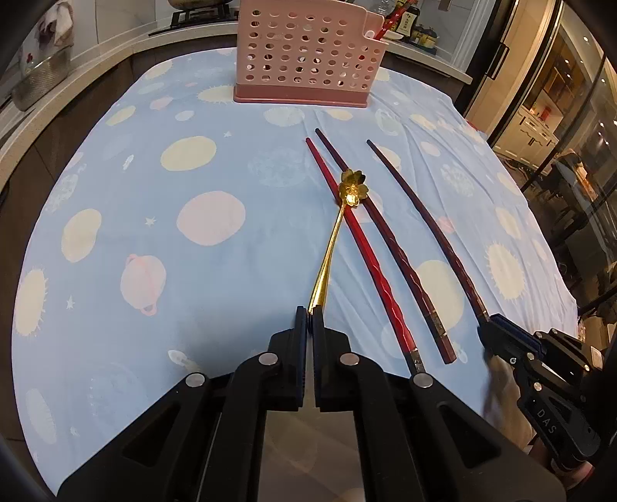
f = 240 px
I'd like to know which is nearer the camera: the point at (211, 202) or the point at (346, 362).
the point at (346, 362)
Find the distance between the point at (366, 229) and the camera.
around 0.170 m
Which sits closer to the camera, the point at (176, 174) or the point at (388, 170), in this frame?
the point at (176, 174)
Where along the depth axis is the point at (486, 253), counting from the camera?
around 0.184 m
